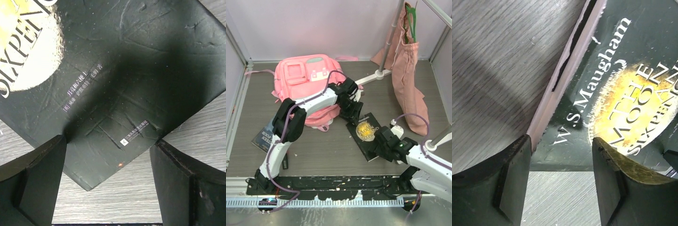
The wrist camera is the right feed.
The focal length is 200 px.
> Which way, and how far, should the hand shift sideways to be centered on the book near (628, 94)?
0.052 metres right
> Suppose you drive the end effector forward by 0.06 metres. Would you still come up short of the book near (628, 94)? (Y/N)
N
